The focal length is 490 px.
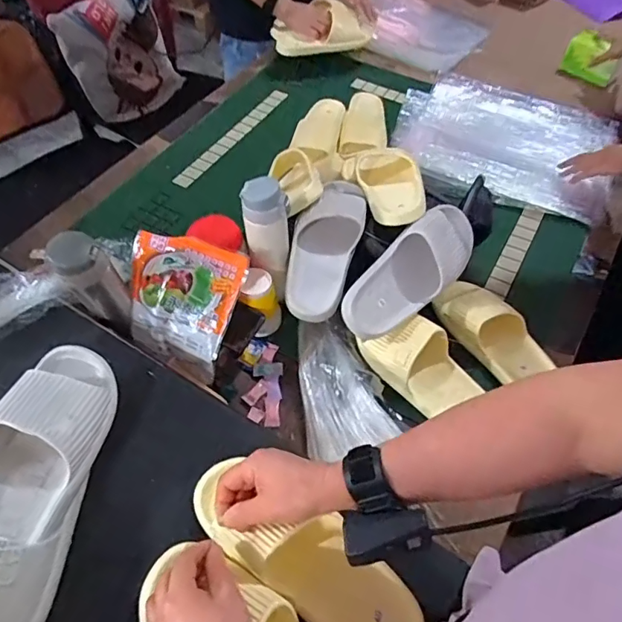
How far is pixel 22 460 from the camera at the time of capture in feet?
1.76

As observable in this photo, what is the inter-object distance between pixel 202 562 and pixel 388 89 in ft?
3.68

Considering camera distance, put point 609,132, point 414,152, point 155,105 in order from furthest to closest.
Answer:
1. point 155,105
2. point 609,132
3. point 414,152

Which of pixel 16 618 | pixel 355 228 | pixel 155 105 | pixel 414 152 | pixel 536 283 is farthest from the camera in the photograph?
pixel 155 105

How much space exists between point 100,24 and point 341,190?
1.06 meters

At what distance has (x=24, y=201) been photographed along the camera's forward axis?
1.38 m

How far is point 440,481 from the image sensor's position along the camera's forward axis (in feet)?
1.33

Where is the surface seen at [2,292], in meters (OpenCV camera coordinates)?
(-0.421, -0.026, 0.672)

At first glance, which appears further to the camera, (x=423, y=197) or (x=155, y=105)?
(x=155, y=105)

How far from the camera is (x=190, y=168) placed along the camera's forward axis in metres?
1.05

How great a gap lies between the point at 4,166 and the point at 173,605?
2.17 metres

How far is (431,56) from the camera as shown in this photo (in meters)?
1.30

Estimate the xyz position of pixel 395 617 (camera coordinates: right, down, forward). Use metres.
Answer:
(0.082, 0.297, 0.476)

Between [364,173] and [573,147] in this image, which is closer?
[364,173]

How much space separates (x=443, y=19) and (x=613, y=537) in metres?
1.51

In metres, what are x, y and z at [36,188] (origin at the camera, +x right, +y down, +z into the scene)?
(-0.772, -0.344, 1.385)

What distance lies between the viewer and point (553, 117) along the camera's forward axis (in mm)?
1115

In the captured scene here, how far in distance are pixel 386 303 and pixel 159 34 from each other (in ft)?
4.39

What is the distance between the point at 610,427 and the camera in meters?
0.34

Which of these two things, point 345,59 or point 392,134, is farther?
point 345,59

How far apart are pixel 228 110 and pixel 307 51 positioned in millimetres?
270

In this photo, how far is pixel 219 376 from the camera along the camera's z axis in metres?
0.75

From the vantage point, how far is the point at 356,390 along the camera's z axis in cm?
71.7
